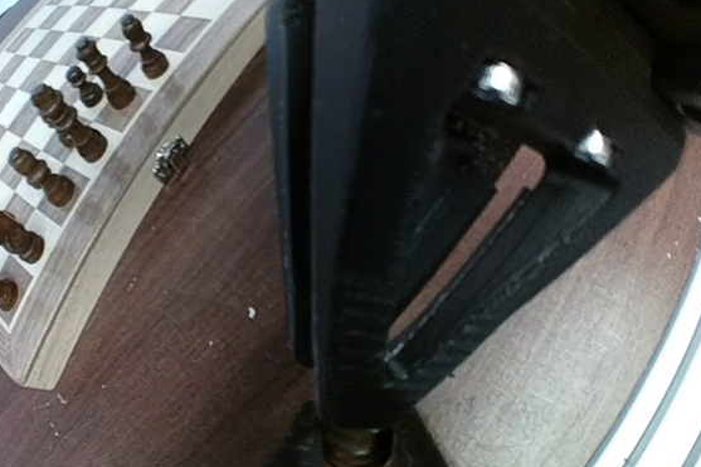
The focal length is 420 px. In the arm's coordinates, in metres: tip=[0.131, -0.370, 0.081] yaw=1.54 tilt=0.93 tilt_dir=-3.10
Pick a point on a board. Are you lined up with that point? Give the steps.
Board: pixel (201, 15)
Where the gripper would land, going straight down: (359, 421)
Gap right in the image ≈ -0.106 m
Gap up in the image ≈ 0.224 m
Image right, in the arm's axes = (cos(yaw), sin(yaw)) = (cos(1.54), sin(1.54)) = (0.031, 1.000)
Image up, in the arm's axes = (-sin(yaw), cos(yaw)) = (-1.000, 0.031)
Move = gap right * image right + gap up * image up = -0.106 * (0.031, 1.000) + 0.224 * (-1.000, 0.031) = (-0.227, -0.099) m
Target = tip + move = (0.131, -0.370) + (-0.227, -0.099) = (-0.096, -0.469) m
Length of the move = sqrt((-0.227)^2 + (-0.099)^2) = 0.248 m
Lined up (within 0.02 m)? 0.248 >= 0.02, so no
